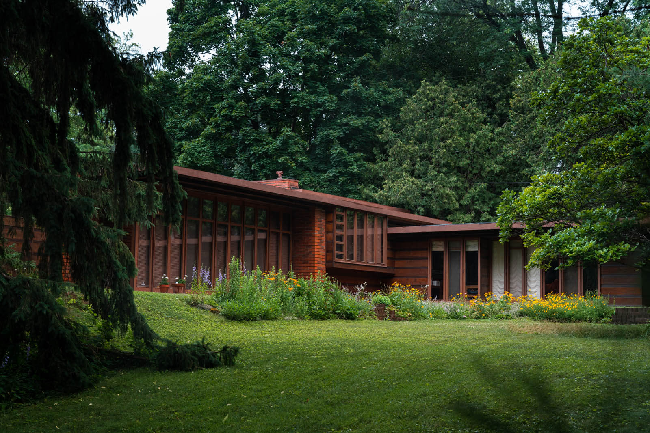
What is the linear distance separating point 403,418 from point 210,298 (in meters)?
8.34

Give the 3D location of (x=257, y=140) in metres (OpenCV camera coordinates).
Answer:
(-2.84, -3.19, 27.92)

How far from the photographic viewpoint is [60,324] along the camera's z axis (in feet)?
20.5

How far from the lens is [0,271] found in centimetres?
665

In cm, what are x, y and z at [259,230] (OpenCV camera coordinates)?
(-185, 40, 1889)

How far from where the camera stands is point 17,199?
5.92m

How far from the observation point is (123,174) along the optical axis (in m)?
6.34

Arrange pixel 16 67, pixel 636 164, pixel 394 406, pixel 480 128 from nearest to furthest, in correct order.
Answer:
pixel 394 406 < pixel 16 67 < pixel 636 164 < pixel 480 128

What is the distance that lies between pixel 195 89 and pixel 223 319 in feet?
61.3

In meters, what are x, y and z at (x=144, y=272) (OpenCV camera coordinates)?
(-4.30, 1.34, 15.85)

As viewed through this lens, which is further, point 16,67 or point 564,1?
point 16,67

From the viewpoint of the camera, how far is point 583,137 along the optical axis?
1120 centimetres

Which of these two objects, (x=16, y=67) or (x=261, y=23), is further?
(x=261, y=23)

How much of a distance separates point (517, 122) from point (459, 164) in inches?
107

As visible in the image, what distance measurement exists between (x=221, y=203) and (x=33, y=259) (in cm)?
580

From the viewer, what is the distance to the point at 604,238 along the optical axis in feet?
32.9

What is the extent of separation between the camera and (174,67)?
100 ft

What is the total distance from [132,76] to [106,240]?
164cm

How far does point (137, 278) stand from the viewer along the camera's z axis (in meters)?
15.6

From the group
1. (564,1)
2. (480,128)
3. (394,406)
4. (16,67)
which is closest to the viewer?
(564,1)

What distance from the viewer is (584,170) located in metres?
10.7

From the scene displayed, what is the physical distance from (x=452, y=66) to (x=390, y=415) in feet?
85.3

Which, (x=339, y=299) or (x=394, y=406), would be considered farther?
(x=339, y=299)
